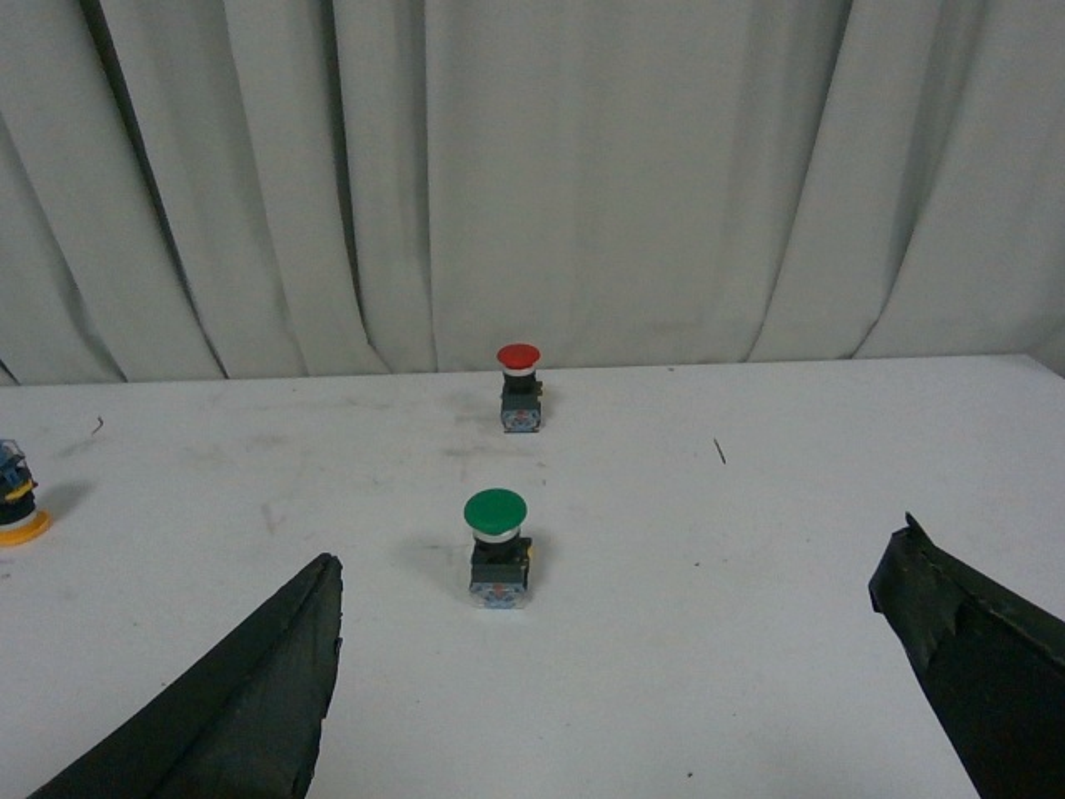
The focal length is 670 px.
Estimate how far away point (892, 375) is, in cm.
68.7
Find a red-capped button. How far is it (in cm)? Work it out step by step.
Location: (516, 357)
Endpoints: (498, 356), (539, 356)
Size in the image = 539 - 498 = 41 px
Physical size: about 3.6 cm
Depth = focal length * physical size / size in the image = 670 * 3.6 / 41 = 58.8 cm
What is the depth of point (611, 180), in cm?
58.3
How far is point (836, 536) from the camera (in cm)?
48.6
